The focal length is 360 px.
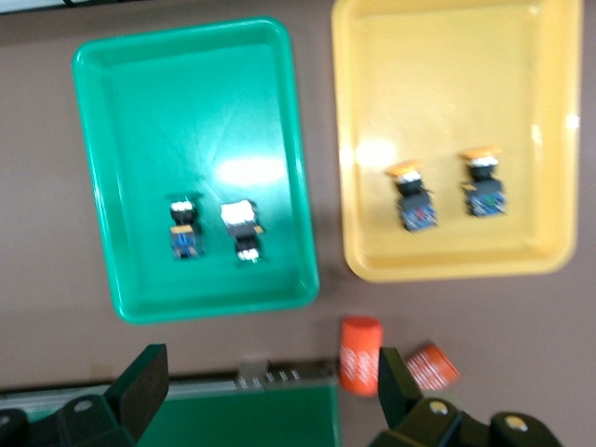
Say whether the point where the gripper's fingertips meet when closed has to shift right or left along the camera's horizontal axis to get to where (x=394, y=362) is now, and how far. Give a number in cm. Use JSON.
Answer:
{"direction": "right", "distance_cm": 4.5}

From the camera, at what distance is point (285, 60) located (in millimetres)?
405

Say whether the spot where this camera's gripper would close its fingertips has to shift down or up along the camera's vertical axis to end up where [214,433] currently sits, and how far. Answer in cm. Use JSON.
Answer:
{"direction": "down", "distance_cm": 17.4}

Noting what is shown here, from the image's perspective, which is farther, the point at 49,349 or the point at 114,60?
the point at 49,349

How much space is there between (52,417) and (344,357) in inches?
14.55

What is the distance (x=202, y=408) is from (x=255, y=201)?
244mm

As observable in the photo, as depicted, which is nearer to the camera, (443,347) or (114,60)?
(114,60)

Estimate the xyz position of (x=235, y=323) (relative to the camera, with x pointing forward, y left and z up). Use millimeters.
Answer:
(461, 84, -126)

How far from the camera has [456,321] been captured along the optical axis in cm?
45.4

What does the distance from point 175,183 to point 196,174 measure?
0.029 m

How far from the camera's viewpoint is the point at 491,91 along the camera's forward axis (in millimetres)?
423

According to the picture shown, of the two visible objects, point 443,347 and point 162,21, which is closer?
point 162,21

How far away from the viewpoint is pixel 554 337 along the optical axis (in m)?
0.453

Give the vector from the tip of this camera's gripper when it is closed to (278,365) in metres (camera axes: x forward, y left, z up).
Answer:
(0.302, 0.017, -0.122)

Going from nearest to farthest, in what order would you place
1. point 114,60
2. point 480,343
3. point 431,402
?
1. point 431,402
2. point 114,60
3. point 480,343

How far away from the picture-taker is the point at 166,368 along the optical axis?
15.1 centimetres

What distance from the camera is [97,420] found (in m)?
0.099

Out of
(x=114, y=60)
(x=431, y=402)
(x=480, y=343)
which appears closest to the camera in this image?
(x=431, y=402)

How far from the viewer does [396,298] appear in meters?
0.454

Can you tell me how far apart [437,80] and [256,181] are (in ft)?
0.807

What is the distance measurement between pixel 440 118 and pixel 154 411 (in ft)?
1.371

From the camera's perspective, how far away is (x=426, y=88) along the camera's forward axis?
0.425 metres

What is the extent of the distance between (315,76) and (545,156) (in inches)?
11.41

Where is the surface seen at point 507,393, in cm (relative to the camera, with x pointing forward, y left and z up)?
(46.2, -26.9, -21.8)

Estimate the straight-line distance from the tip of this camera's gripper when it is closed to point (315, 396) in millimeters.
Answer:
270

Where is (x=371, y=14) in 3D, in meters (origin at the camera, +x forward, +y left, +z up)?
(0.414, -0.082, 0.244)

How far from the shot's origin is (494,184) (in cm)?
41.1
